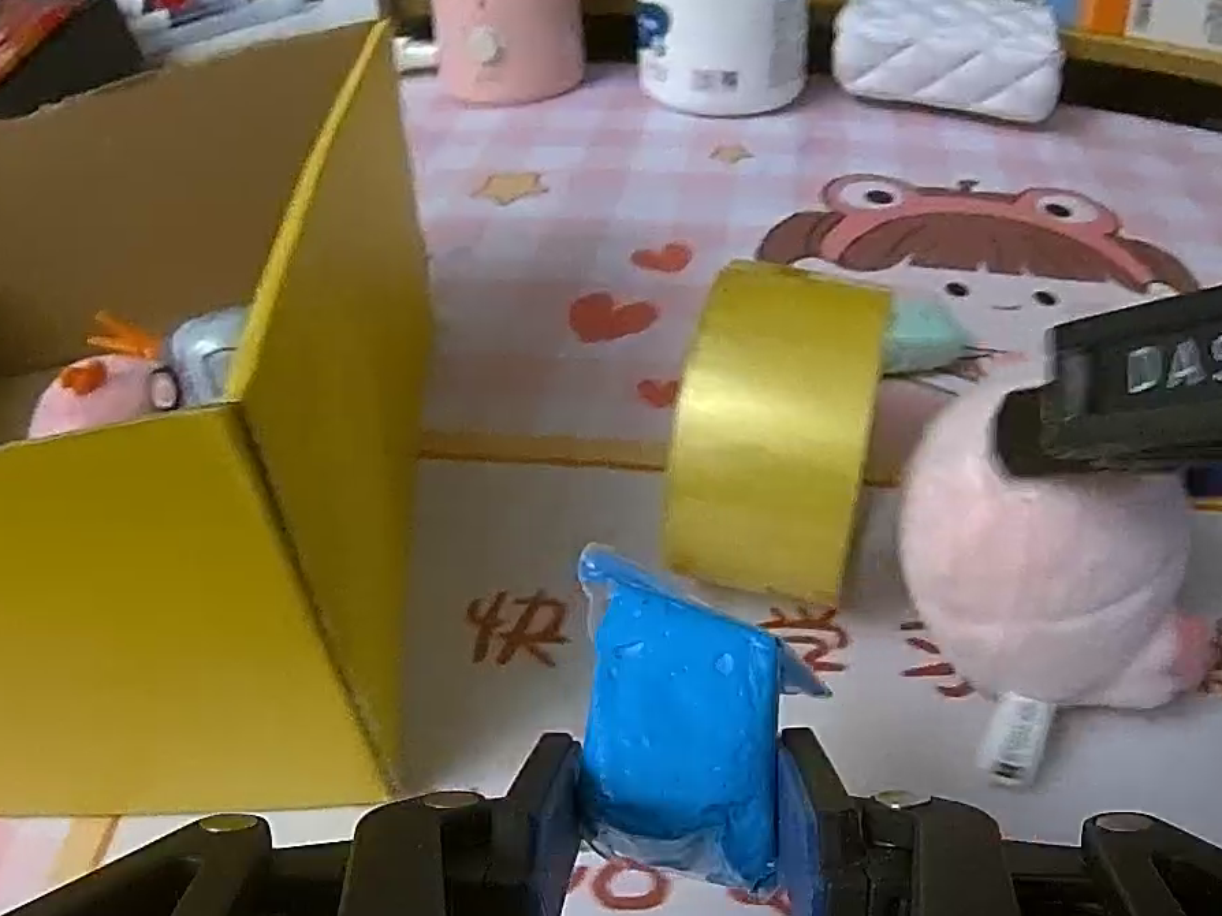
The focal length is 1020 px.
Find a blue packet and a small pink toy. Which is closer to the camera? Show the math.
Blue packet: at (680, 736), depth: about 13.8 cm
Small pink toy: at (103, 397), depth: about 26.2 cm
Comparison: 13.8 < 26.2
Closer: blue packet
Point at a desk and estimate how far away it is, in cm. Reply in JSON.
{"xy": [957, 155], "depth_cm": 49.4}
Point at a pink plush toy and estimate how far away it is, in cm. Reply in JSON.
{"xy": [1046, 585], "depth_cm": 20.5}
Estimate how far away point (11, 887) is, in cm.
20.3
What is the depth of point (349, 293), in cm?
23.0
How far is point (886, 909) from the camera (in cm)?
9.8
